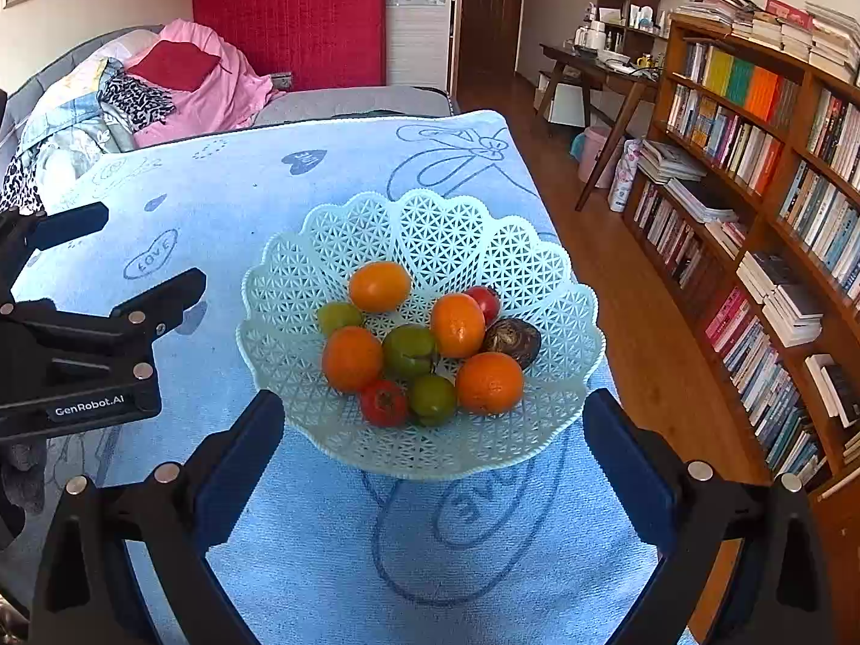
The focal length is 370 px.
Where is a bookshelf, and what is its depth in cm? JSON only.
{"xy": [688, 30], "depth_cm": 101.6}
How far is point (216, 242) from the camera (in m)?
0.334
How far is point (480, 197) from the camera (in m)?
0.389
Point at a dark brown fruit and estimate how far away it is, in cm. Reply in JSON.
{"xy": [510, 336], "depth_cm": 22.5}
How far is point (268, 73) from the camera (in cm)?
257.4
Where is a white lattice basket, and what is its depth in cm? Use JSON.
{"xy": [449, 243], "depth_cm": 29.4}
